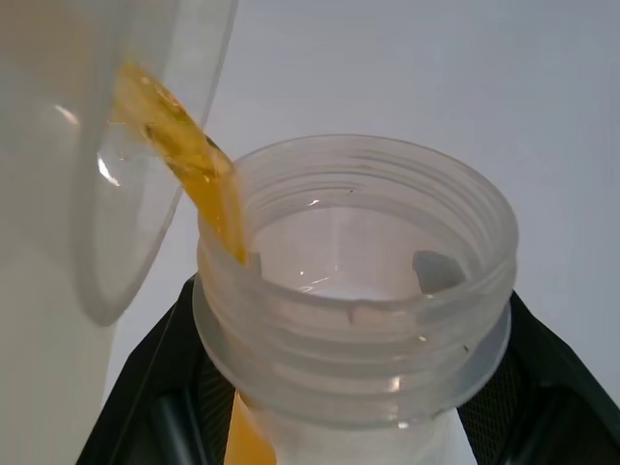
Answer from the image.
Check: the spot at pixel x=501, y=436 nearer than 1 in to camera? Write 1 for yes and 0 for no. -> 0
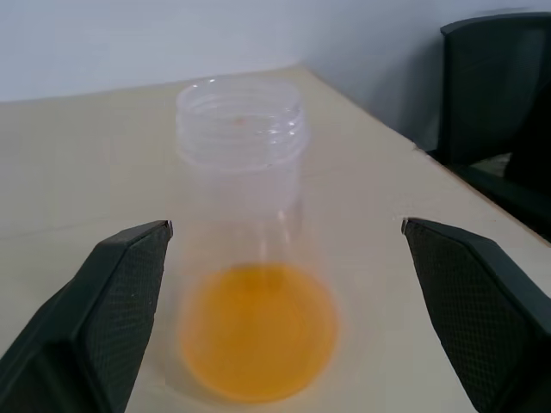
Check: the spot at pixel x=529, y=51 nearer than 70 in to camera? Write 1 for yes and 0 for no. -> 1
